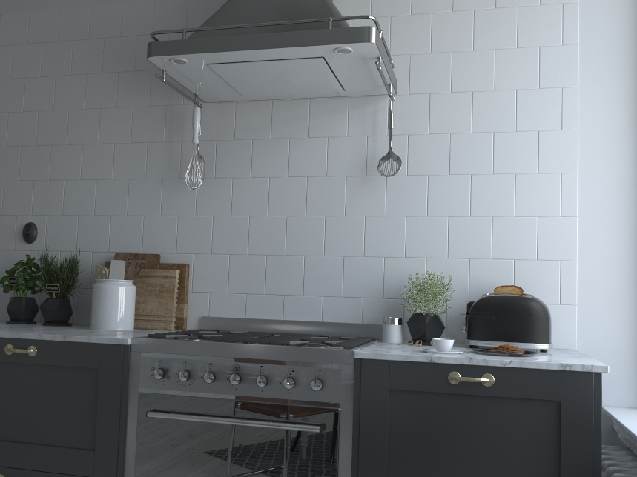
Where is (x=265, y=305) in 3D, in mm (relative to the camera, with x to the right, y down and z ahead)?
(-222, 283, 2762)

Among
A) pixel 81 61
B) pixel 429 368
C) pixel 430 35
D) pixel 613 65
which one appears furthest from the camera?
pixel 81 61

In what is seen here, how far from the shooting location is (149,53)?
93.0 inches

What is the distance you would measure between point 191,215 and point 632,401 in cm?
190

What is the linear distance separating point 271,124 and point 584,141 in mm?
1258

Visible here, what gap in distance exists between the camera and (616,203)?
8.14ft

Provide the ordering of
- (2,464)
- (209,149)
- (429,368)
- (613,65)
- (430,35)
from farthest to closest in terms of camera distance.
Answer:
(209,149)
(430,35)
(613,65)
(2,464)
(429,368)

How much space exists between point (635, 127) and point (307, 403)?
159 cm

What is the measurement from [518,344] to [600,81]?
1063 mm

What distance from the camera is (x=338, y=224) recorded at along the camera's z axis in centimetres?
272

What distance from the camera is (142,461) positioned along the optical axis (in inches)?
85.6

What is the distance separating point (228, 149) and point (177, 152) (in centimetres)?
24

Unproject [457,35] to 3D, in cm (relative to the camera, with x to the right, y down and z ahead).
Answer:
(56, -82, 268)

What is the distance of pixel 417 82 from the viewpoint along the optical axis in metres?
2.70

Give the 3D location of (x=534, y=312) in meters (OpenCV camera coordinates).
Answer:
(0.75, 0.26, 2.29)

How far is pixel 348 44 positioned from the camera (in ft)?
7.21

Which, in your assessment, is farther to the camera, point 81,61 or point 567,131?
point 81,61

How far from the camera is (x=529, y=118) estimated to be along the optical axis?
2581mm

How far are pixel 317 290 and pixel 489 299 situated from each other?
72cm

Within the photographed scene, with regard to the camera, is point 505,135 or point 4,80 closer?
point 505,135

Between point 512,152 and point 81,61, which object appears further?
point 81,61

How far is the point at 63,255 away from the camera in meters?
3.01

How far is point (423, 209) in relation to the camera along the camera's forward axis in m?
2.64
